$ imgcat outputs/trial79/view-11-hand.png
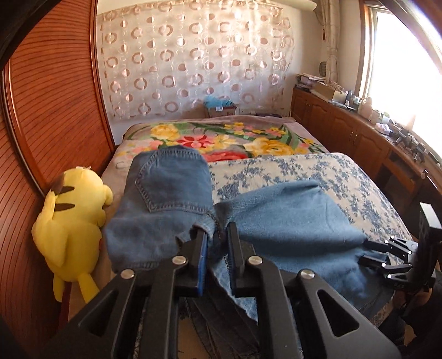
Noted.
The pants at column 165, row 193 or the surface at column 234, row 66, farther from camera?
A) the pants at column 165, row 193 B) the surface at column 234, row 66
B
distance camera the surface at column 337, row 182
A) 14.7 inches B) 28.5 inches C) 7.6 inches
A
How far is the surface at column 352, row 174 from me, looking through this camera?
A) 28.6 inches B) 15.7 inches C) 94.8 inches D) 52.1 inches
B
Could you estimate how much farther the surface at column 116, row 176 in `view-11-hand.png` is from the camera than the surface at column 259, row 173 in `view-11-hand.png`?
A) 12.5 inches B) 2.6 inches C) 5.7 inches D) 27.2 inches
A
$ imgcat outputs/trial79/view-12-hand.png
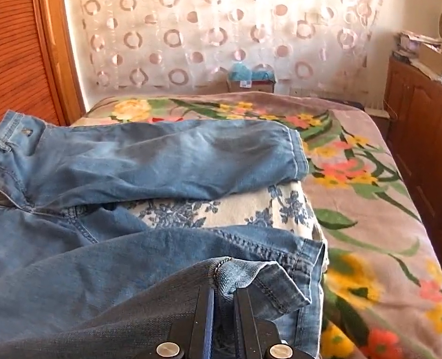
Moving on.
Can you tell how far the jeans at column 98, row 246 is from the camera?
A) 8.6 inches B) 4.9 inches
A
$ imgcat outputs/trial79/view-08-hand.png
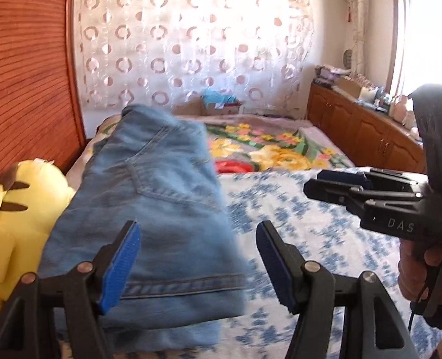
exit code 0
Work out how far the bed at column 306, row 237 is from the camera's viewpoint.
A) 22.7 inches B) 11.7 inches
B
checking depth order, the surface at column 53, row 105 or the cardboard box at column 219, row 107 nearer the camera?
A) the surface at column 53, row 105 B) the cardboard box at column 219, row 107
A
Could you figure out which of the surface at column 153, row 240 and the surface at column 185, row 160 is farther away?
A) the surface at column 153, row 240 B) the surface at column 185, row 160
B
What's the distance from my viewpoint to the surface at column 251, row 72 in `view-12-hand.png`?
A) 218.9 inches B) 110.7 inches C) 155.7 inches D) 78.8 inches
D
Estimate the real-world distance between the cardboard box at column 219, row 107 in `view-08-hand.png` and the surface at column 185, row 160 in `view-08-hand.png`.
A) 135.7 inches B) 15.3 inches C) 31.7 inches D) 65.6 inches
D
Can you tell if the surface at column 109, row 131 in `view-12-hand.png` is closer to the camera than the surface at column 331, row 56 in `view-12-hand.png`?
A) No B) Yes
B
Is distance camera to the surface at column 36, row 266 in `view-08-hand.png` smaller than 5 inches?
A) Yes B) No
B
